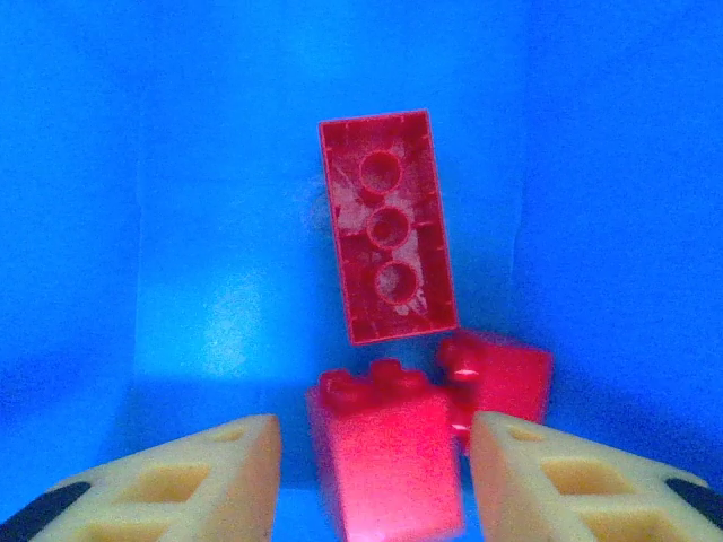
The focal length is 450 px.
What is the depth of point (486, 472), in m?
0.08
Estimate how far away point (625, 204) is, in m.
0.10
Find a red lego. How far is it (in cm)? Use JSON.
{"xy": [382, 185], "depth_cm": 13.6}
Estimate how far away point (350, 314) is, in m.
0.13
